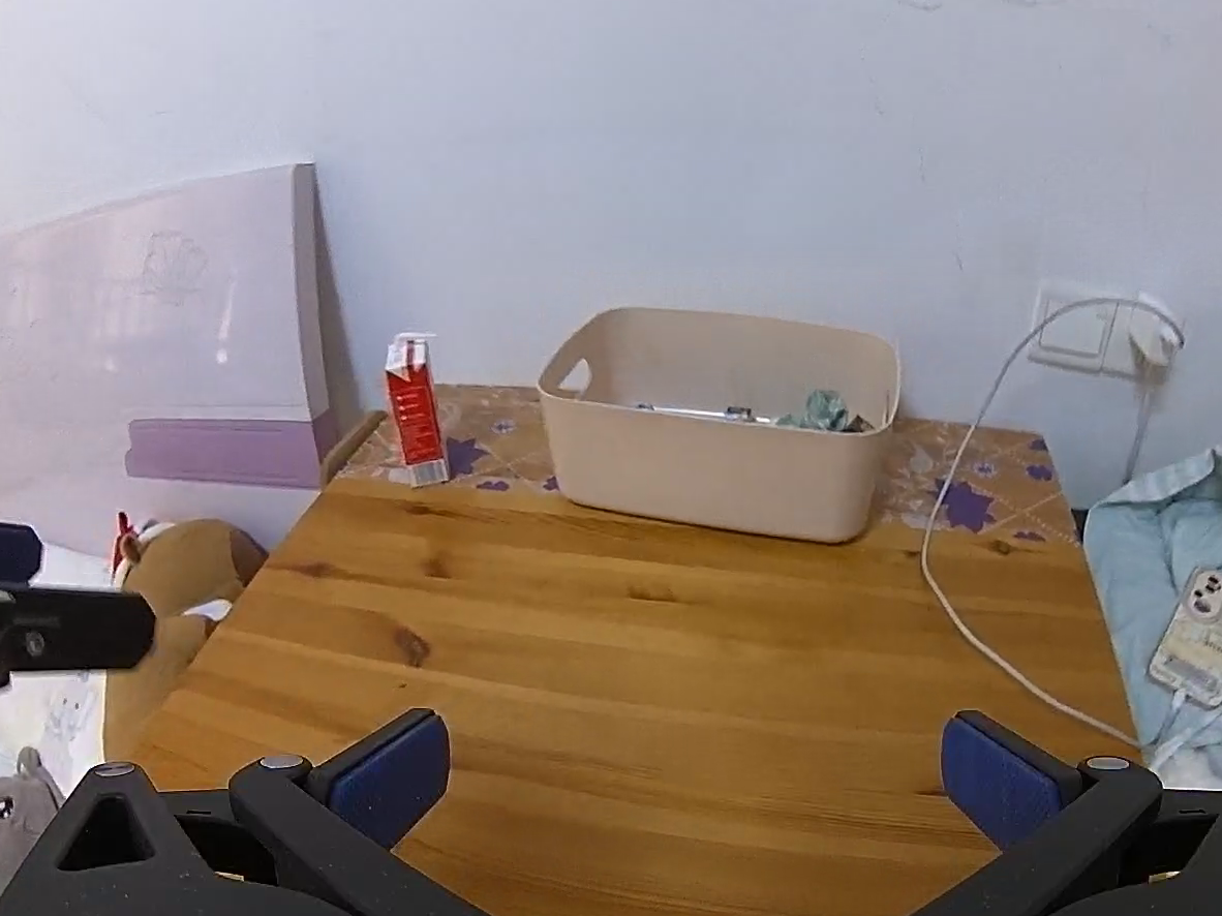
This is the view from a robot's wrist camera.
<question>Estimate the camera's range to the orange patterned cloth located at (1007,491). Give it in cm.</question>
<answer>Somewhere near 70.2 cm.</answer>
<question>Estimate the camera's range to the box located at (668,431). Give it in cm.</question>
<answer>Somewhere near 58.4 cm.</answer>
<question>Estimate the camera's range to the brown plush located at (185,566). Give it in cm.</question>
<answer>Somewhere near 78.4 cm.</answer>
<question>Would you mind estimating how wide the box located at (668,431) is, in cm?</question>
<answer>Looks like 27.3 cm.</answer>
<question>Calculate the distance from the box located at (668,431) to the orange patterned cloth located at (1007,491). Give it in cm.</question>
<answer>Straight line: 33.9 cm.</answer>
